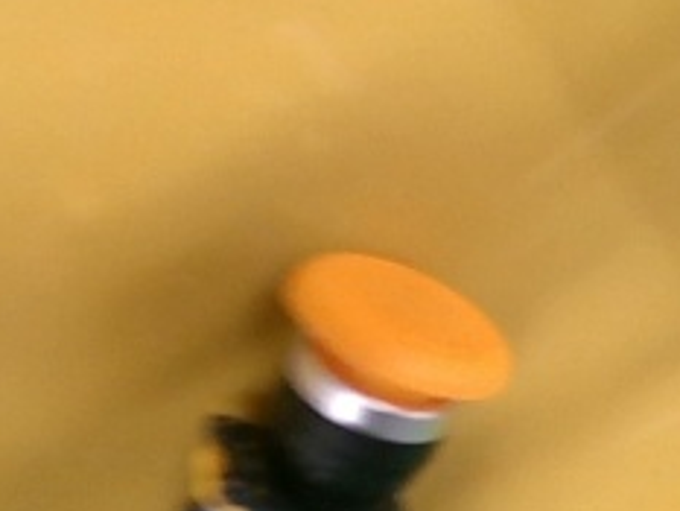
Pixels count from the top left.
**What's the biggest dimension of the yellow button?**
~0.038 metres

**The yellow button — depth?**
~0.178 metres

